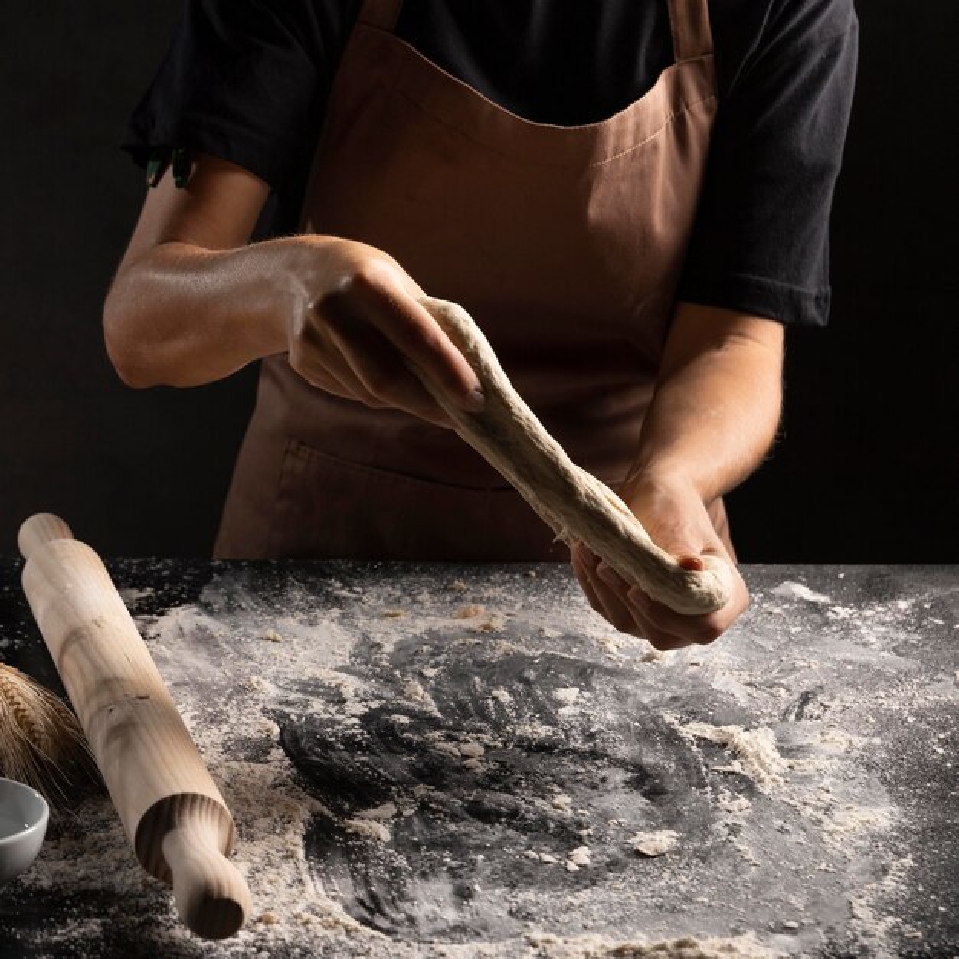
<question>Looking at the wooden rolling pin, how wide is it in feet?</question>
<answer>0.2 feet</answer>
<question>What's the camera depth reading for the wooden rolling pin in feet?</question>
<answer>4.8 feet</answer>
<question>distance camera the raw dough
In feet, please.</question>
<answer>5.0 feet</answer>
